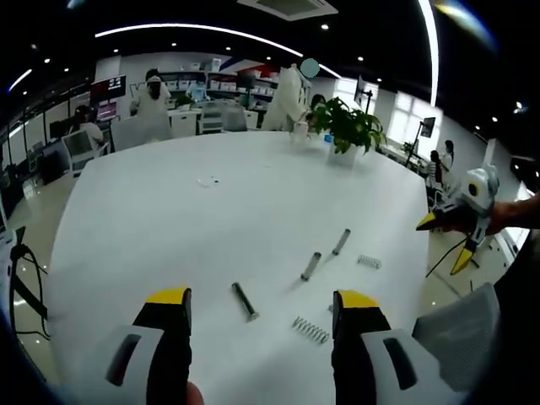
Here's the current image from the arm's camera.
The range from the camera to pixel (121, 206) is 13 inches.
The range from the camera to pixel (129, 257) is 9 inches.
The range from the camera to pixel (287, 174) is 24 inches.
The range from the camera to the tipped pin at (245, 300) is 8 inches.
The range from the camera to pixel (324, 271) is 11 inches.
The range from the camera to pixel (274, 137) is 43 inches.
